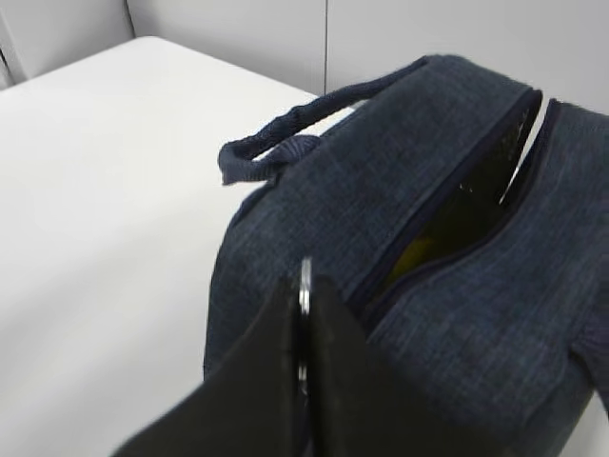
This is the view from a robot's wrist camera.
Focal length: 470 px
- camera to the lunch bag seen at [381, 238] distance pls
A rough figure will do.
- Approx. 0.15 meters
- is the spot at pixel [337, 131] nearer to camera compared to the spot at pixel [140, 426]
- Yes
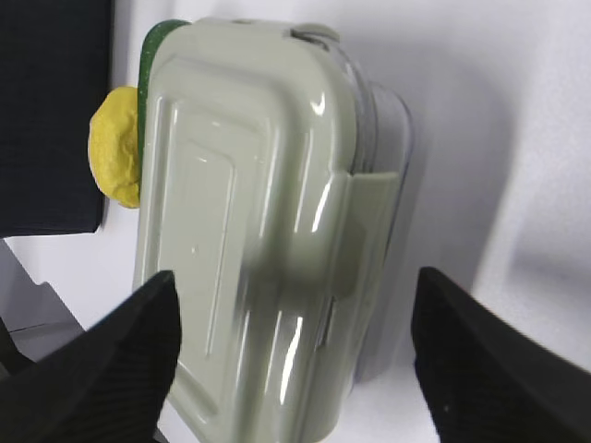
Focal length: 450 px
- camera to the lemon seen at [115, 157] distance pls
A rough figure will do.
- Approx. 0.24 meters
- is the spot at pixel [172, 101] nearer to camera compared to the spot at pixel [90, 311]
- Yes
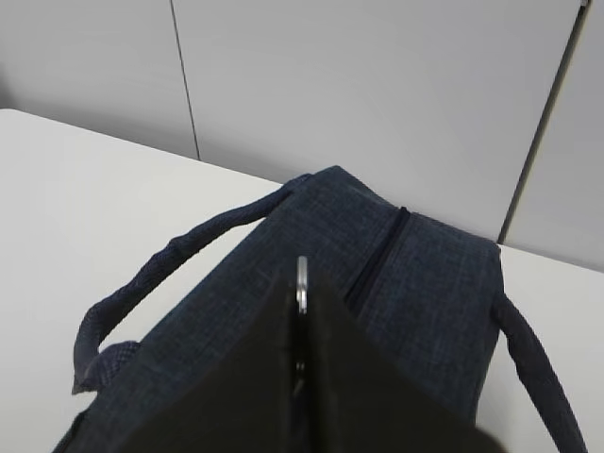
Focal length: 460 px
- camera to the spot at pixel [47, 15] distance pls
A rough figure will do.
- Approx. 0.65 meters
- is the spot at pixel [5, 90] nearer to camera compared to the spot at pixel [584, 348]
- No
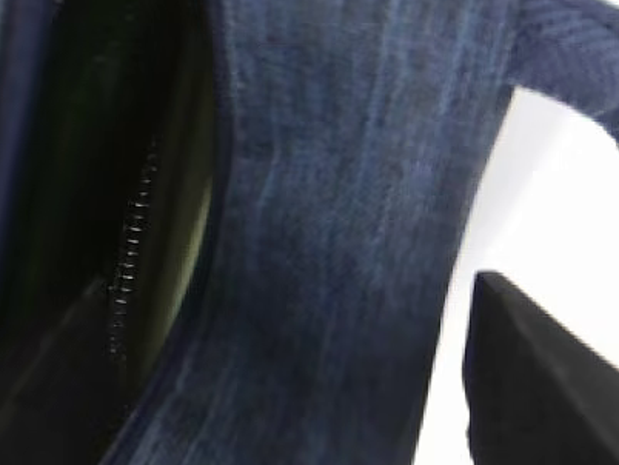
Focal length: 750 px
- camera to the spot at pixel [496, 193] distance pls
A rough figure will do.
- Approx. 0.28 meters
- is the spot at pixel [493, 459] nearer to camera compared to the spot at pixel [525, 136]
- Yes
